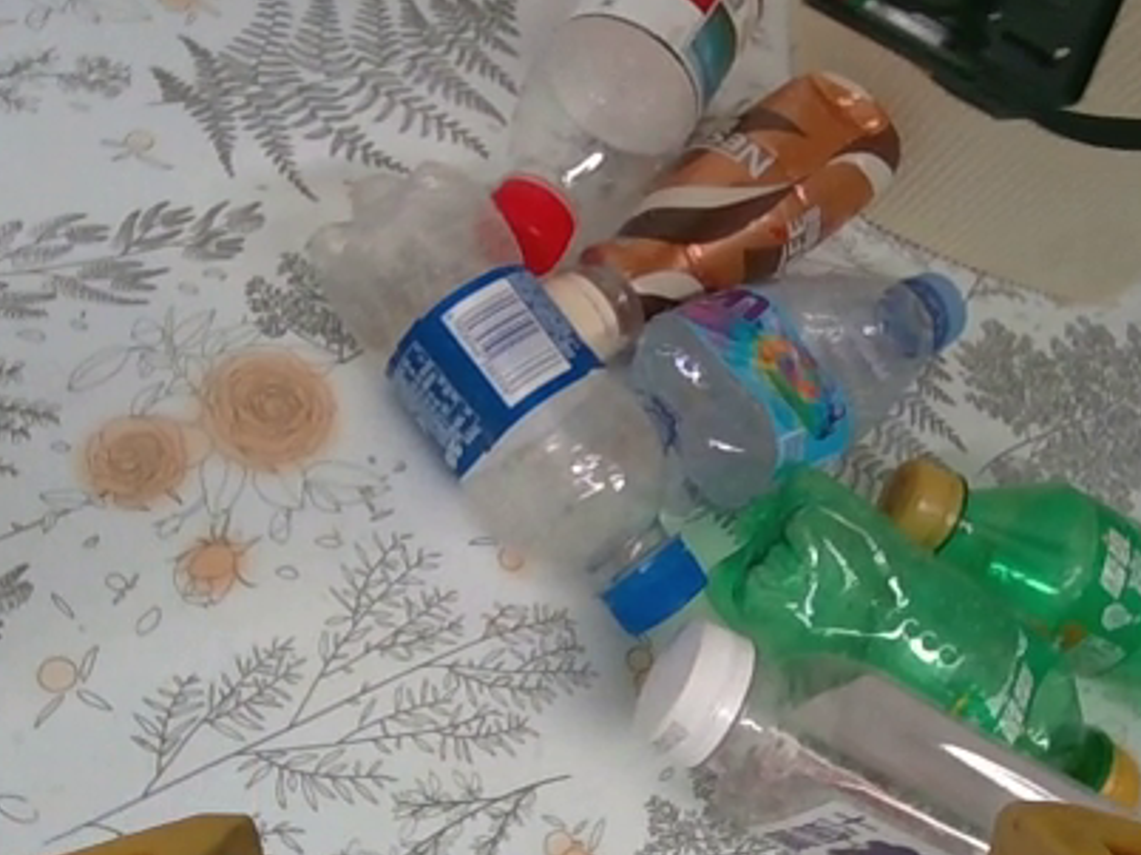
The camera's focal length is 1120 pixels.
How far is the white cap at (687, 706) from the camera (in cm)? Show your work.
Real size ≈ 3.8 cm
Edges: (663, 754), (726, 630)
Size in pixels = √((726 − 663)² + (754 − 630)²) = 139 px
Distance = focal length × real size / size in pixels = 1120 × 3.8 / 139 = 30.6 cm
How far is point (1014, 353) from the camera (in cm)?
49.6
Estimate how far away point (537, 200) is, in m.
0.377
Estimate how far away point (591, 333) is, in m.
0.371
